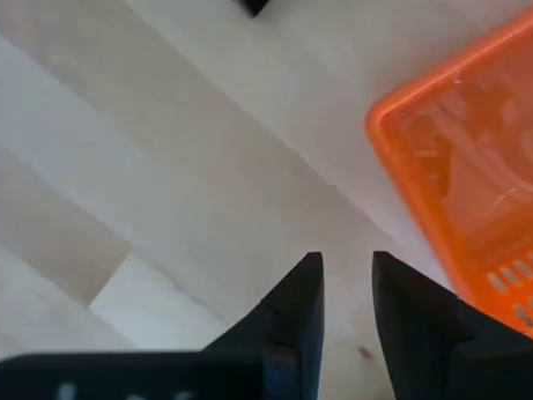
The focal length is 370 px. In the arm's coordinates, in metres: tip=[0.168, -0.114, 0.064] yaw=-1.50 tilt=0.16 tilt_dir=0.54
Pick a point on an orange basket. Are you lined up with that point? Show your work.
Orange basket: pixel (530, 140)
Spot straight below the gripper: (350, 211)
Error right in the image ≈ 0.082 m
Error up in the image ≈ 0.036 m
Image right, in the arm's axes = (cos(yaw), sin(yaw)) = (cos(-1.50), sin(-1.50)) = (0.071, -0.997)
Image up, in the arm's axes = (-sin(yaw), cos(yaw)) = (0.997, 0.071)
Move = error right × image right + error up × image up = 0.082 × (0.071, -0.997) + 0.036 × (0.997, 0.071) = (0.042, -0.079) m
Goal = tip + move = (0.168, -0.114) + (0.042, -0.079) = (0.210, -0.193) m
Distance to move = √(0.042² + (-0.079)²) = 0.089 m
Lined up (within 0.02 m)? 0.089 ≥ 0.02, so no
